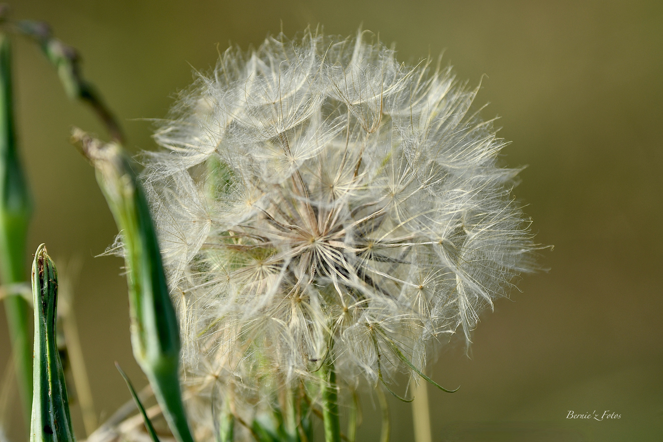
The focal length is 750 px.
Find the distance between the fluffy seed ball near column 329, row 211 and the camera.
16.1cm
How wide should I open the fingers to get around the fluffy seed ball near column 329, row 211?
7.5cm
